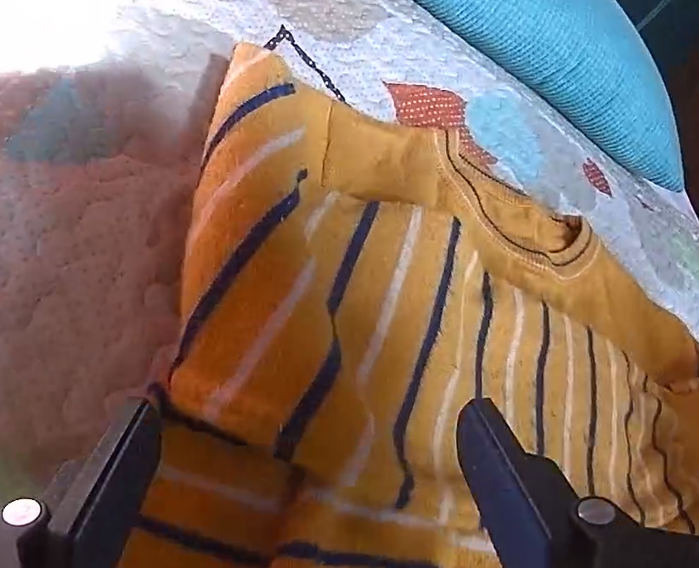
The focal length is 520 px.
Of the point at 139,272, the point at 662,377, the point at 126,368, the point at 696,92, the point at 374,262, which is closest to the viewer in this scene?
the point at 126,368

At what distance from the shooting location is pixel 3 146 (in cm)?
17.4

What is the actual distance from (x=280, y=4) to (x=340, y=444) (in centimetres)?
29.7

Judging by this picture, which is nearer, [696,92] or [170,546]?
[170,546]

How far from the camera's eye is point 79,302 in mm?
166

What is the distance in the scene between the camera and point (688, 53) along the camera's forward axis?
2.535 metres

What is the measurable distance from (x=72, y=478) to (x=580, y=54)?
0.527 metres

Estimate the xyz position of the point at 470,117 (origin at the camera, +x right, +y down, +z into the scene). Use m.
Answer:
(0.097, -0.129, 0.388)

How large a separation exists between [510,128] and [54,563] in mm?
431

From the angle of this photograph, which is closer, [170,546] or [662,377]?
[170,546]

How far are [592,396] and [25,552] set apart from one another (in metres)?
0.269

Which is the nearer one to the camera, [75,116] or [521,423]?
[75,116]

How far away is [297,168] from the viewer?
0.700 ft

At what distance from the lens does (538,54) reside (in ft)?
1.483

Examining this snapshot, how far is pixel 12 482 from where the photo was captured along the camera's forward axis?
12.6cm

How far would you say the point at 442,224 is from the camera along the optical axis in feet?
0.773

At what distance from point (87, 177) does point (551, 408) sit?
239 mm

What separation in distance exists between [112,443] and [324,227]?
0.138 metres

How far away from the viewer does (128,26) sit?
0.800 feet

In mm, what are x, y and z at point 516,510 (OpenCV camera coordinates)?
(30, 40, 83)

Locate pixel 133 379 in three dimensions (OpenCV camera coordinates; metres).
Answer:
(-0.073, 0.033, 0.165)

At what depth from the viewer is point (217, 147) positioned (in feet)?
0.626

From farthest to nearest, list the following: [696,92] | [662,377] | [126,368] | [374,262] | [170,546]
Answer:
1. [696,92]
2. [662,377]
3. [374,262]
4. [126,368]
5. [170,546]
